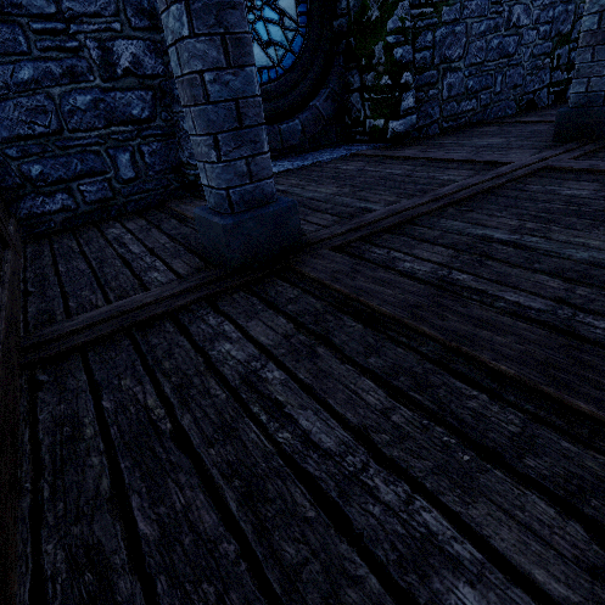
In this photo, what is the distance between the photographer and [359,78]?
6.26 m

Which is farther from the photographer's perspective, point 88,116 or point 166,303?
point 88,116

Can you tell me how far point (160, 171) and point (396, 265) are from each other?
350 cm

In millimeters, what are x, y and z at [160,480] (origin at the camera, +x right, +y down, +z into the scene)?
(-438, 543, 1201)

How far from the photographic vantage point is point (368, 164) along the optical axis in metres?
5.17

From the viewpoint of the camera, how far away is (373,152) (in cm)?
578

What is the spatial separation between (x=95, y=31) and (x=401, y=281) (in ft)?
13.4

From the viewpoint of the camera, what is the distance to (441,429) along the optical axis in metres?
1.23

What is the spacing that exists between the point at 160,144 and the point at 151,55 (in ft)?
2.96

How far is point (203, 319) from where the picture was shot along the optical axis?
6.75ft

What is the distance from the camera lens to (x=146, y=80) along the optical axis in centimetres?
423

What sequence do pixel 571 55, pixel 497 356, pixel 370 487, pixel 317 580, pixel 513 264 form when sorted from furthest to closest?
1. pixel 571 55
2. pixel 513 264
3. pixel 497 356
4. pixel 370 487
5. pixel 317 580

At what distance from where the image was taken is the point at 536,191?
3.23m

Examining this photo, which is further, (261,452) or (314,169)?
(314,169)

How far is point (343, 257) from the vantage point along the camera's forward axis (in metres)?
2.46

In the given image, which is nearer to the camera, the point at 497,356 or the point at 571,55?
the point at 497,356

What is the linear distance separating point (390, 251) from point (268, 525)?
1.88 meters

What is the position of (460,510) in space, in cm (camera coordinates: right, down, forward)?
(40, 53, 100)

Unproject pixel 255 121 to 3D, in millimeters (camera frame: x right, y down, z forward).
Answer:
(-278, -1058, 2244)

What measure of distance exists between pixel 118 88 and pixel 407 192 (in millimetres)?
3245

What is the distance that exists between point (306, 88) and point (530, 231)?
16.9 ft

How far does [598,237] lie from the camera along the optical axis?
230 cm

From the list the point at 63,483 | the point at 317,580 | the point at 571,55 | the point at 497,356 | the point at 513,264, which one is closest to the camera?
the point at 317,580
